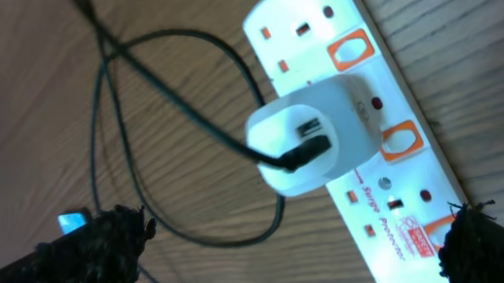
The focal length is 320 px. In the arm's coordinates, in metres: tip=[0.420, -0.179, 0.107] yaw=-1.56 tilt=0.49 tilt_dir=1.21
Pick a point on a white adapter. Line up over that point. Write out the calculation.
White adapter: at (325, 109)
Where the gripper would land: (355, 157)
Offset right in the image ~ -0.015 m
Offset up in the image ~ 0.021 m
Image right, in the arm's axes = (cos(yaw), sin(yaw)) = (cos(-1.56), sin(-1.56)) = (0.011, -1.000)
Image up, in the arm's axes = (-sin(yaw), cos(yaw)) = (1.000, 0.011)
Move = offset right * image right + offset up * image up = -0.015 * (0.011, -1.000) + 0.021 * (1.000, 0.011) = (0.021, 0.015) m
Goal = tip + move = (0.420, -0.179) + (0.021, 0.015) = (0.441, -0.164) m
Distance to move = sqrt(0.021**2 + 0.015**2) = 0.026 m
Lined up already (within 0.02 m)? 0.026 >= 0.02, so no
